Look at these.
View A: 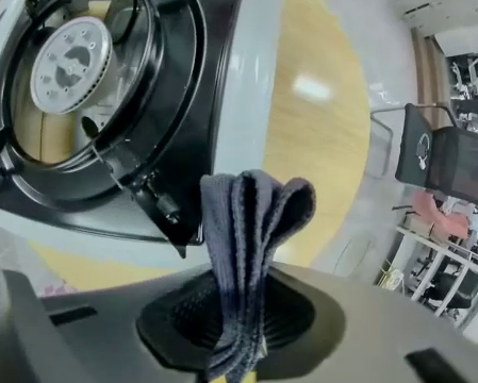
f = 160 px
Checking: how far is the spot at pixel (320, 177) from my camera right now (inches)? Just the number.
7.9
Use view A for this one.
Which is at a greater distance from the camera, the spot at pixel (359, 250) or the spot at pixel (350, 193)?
spot at pixel (359, 250)
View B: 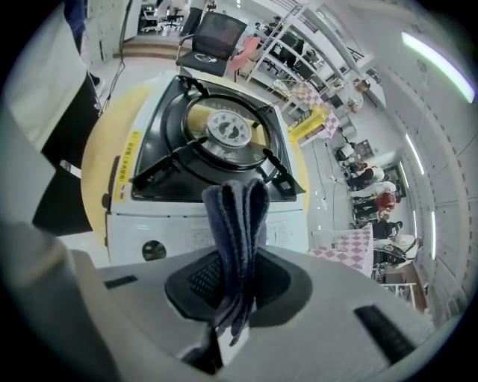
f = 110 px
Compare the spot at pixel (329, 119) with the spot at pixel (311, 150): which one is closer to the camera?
spot at pixel (329, 119)
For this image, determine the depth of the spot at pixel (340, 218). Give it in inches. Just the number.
80.8
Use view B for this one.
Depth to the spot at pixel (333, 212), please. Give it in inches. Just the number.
76.6
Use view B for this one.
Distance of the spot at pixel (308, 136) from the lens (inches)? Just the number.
82.2
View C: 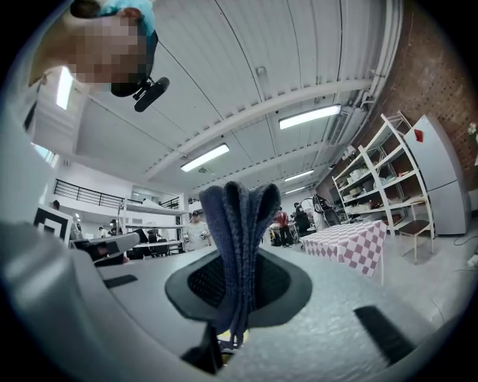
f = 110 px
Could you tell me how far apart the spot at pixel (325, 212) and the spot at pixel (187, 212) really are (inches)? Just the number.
146.0
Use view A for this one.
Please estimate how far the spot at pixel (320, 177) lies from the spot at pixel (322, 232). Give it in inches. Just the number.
3.5
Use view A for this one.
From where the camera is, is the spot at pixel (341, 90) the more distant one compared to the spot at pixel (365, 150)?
no
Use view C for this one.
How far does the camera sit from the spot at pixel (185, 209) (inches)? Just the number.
146.5
